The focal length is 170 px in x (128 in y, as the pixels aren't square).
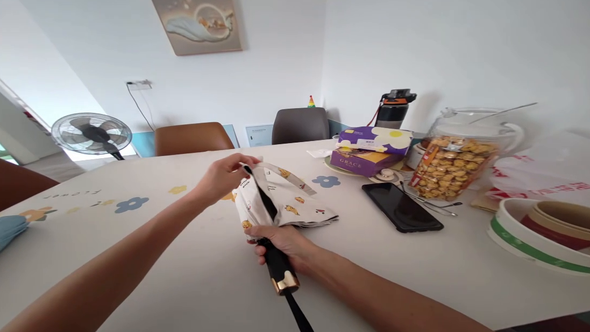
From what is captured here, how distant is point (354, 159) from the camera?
47.9 centimetres

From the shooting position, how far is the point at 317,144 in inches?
31.12

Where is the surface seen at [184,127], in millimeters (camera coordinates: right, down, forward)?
(-635, -291, 902)

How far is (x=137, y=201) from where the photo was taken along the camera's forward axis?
42.4 cm

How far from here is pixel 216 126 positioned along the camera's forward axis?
0.989 metres

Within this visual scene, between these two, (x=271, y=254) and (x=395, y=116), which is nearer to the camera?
(x=271, y=254)

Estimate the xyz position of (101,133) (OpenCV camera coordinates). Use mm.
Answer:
(-1546, -344, 1184)

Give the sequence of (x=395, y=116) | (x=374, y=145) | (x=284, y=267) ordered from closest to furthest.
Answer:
(x=284, y=267), (x=374, y=145), (x=395, y=116)

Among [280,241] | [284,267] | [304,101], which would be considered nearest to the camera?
[284,267]

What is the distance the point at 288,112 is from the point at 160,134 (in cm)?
88.1

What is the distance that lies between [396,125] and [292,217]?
1.927 ft

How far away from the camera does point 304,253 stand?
0.723ft

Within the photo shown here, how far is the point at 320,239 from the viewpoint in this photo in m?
0.303

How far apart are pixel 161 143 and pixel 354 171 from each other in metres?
0.990

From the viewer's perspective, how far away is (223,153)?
29.88 inches

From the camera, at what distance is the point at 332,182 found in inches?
19.70

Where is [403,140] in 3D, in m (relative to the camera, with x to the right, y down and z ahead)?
(0.269, -0.083, 0.451)

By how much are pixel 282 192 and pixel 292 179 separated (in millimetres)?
93

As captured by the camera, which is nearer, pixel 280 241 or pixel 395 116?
pixel 280 241

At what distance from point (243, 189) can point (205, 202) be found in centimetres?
14.2

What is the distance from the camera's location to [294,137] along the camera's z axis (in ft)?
4.418

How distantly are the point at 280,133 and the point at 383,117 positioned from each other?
33.55 inches

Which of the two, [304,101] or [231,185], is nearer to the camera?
[231,185]
